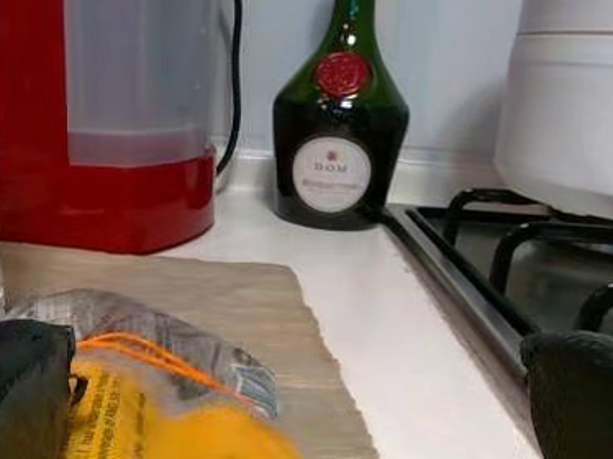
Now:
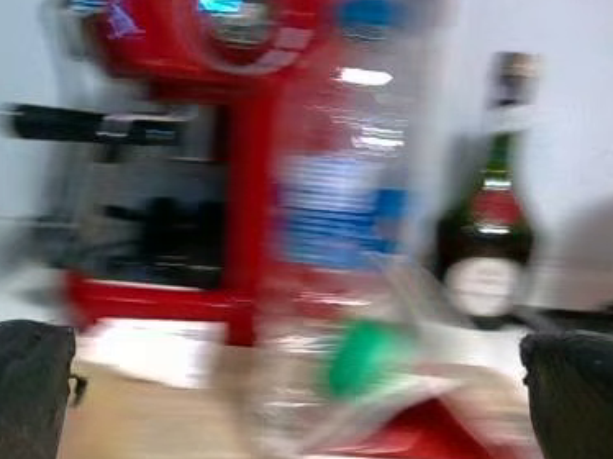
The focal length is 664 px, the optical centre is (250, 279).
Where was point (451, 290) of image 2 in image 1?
[292, 184]
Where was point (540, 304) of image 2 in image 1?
[421, 204]
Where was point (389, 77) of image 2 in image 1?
out of view
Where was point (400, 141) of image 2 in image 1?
out of view
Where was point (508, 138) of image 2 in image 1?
out of view
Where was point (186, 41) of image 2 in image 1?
out of view
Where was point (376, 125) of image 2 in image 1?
out of view
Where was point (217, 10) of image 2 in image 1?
out of view
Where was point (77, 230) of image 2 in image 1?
out of view
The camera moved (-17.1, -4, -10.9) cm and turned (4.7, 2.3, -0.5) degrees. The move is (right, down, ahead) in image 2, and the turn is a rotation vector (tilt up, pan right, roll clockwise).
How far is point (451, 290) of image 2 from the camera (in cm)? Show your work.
Same point in image 1: (292, 184)
Lens distortion: small
Without the rotation = (292, 184) rotated by (-4.7, -2.3, 0.5) degrees = (266, 239)
Disparity in x = 266 - 451 = -185 px
Pixels from centre = 266 - 250 = 16 px
Depth = (focal length * move right - pixels from centre * move ahead) / disparity = (664 * (-17.1) - 16 * (-10.9)) / (-185) = (-11354.4 - (-174.4)) / (-185) = -11180 / (-185) = 60.4 cm
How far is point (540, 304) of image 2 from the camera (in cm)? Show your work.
Same point in image 1: (421, 204)
Lens distortion: small
Without the rotation = (421, 204) rotated by (-4.7, -2.3, 0.5) degrees = (392, 261)
Disparity in x = 392 - 540 = -148 px
Pixels from centre = 392 - 250 = 142 px
Depth = (focal length * move right - pixels from centre * move ahead) / disparity = (664 * (-17.1) - 142 * (-10.9)) / (-148) = (-11354.4 - (-1547.8)) / (-148) = -9806.6 / (-148) = 66.3 cm
